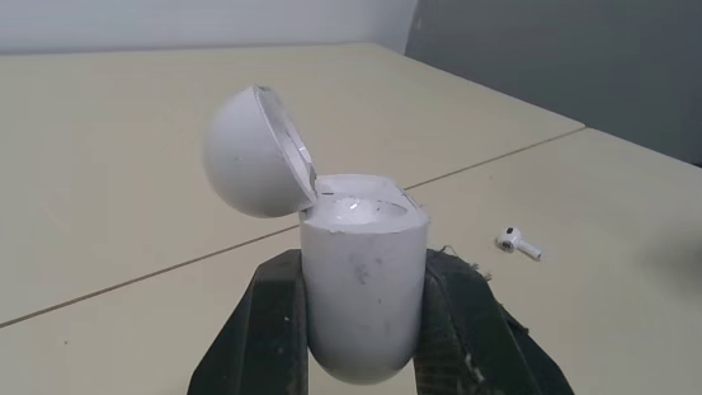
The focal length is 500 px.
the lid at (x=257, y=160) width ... 1.6 cm
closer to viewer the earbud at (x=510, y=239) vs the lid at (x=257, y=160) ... the lid
